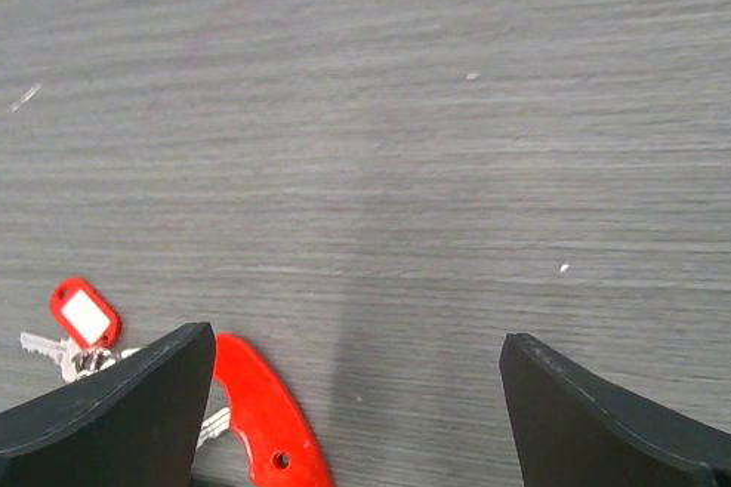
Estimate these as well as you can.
The left-right offset of the red tag with respect to the end effector is 5 inches to the left.
The photo places the red tag at a depth of 10 inches.
